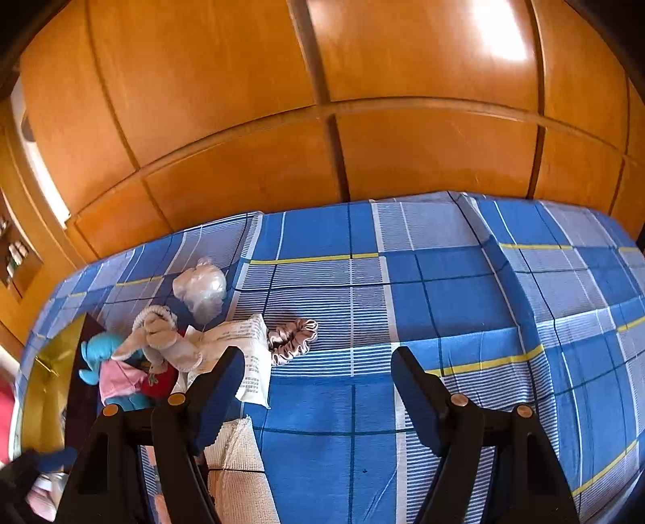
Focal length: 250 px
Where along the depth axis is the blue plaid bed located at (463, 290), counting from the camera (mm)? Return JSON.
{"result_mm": 229}
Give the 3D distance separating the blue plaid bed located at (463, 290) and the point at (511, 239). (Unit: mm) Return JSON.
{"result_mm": 134}
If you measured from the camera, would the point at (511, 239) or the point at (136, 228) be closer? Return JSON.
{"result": "point at (511, 239)"}
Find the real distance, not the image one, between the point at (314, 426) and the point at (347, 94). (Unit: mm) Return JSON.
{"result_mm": 391}
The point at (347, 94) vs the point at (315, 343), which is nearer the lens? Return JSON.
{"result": "point at (315, 343)"}
